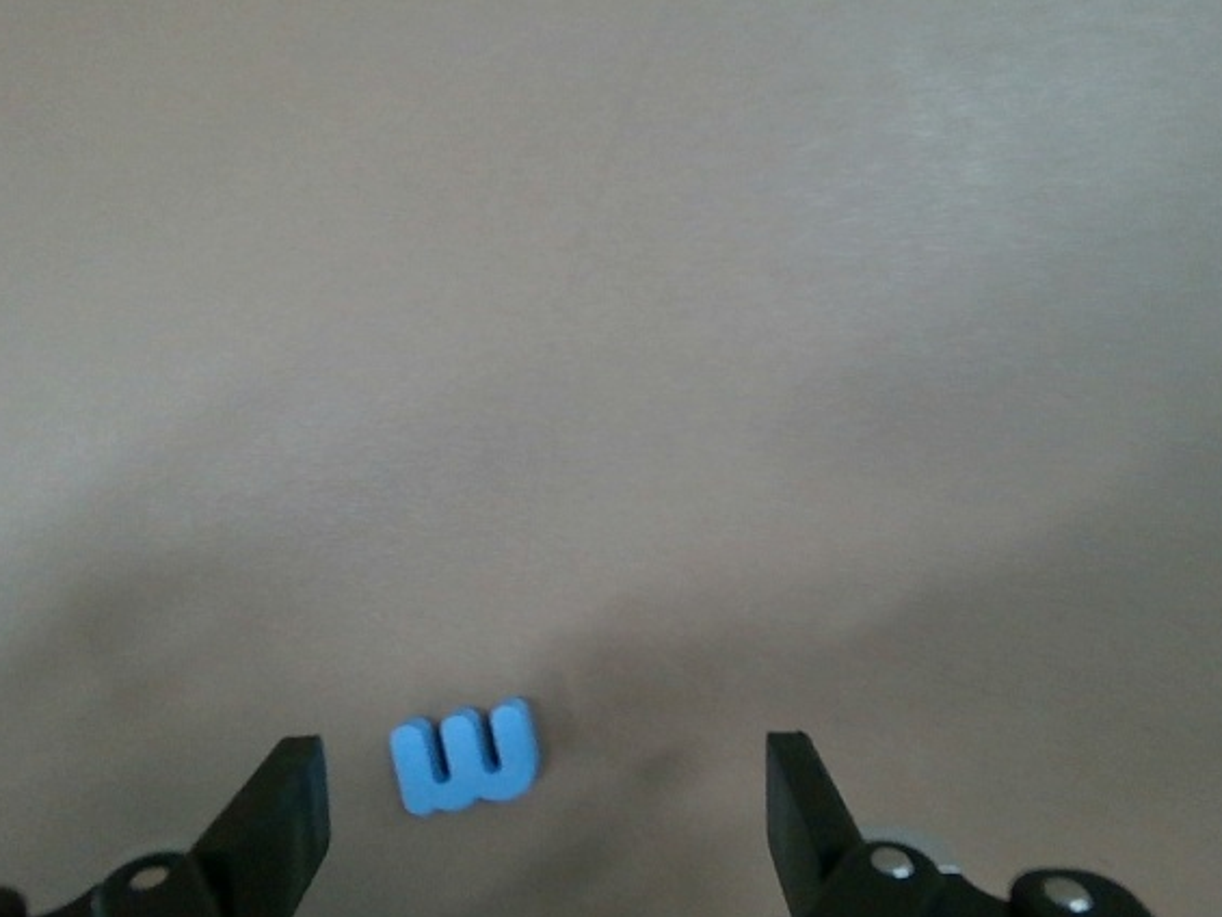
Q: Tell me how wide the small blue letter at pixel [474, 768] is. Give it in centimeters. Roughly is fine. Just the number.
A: 2
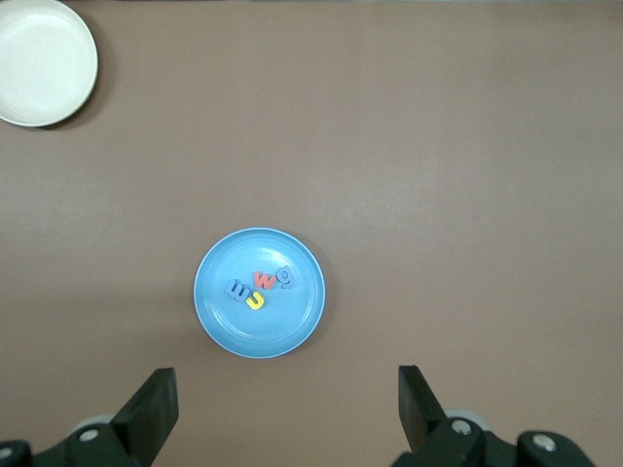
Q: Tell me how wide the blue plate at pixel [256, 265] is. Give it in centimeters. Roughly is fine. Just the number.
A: 20
